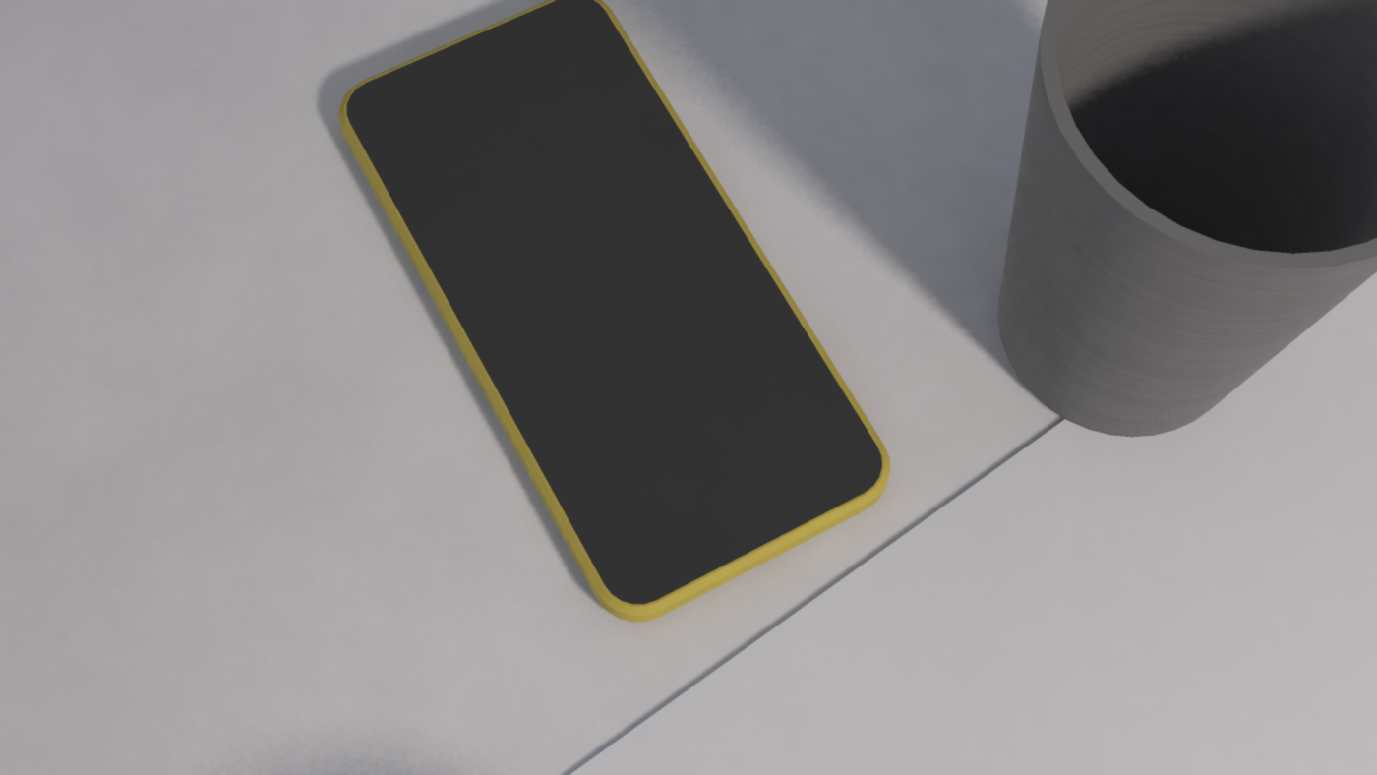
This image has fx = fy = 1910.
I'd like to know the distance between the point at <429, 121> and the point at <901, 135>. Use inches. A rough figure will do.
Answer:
4
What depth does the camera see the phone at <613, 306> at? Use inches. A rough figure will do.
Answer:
17
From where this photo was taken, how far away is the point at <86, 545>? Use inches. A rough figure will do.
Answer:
16
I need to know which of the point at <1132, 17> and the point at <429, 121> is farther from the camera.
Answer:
point at <429, 121>
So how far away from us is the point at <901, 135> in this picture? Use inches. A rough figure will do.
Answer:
18
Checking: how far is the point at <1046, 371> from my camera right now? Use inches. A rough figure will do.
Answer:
17
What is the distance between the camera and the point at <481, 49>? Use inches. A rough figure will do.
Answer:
18
